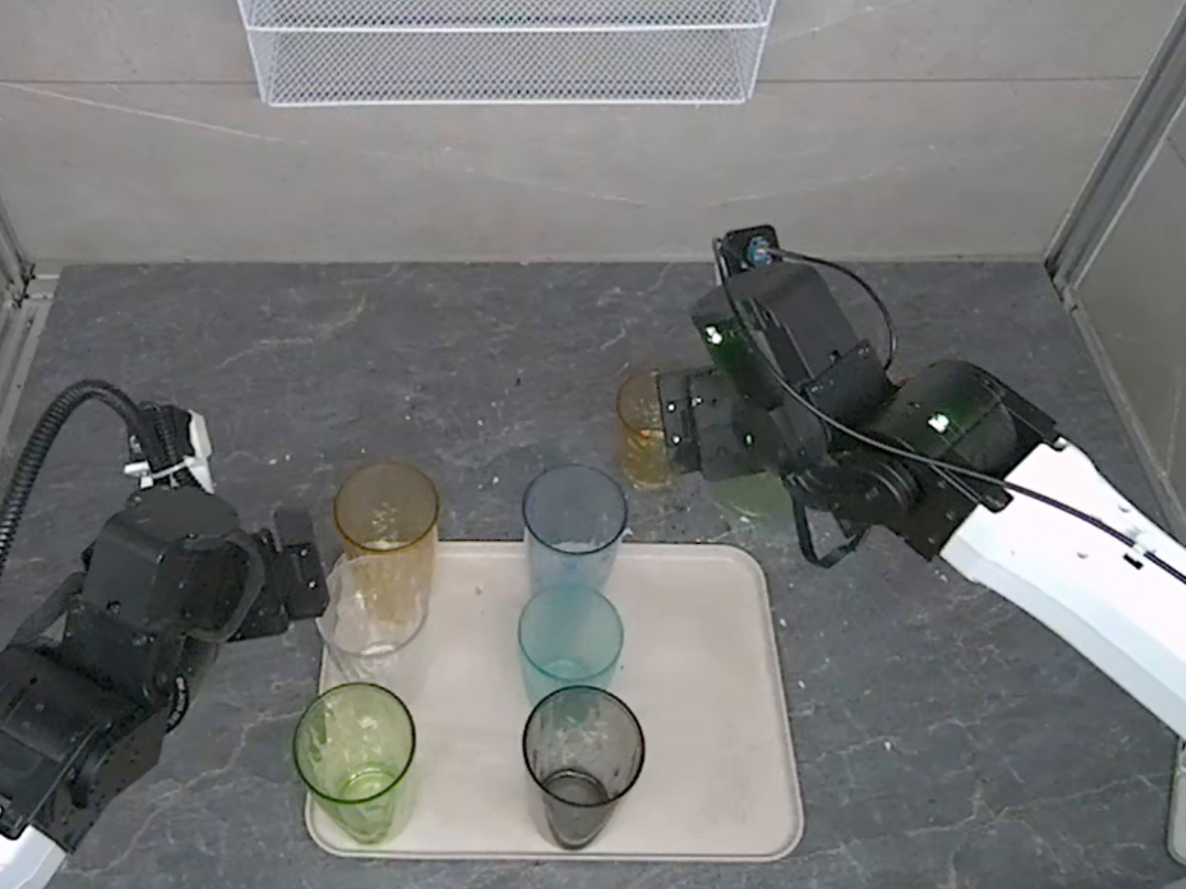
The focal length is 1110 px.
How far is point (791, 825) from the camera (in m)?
0.844
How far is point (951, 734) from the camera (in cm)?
90.4
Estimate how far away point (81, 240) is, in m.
1.242
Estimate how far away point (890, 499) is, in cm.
49.5
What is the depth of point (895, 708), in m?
0.913
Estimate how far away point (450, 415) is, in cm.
111.2
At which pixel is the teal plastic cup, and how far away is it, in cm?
(556, 648), 91.6 cm
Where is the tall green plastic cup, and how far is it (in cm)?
(354, 763), 85.2 cm
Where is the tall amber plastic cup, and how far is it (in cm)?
(386, 550), 85.2 cm
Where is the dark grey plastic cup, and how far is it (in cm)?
(585, 746), 71.6 cm
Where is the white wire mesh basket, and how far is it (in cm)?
(336, 11), 90.6 cm
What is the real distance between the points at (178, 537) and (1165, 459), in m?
1.022
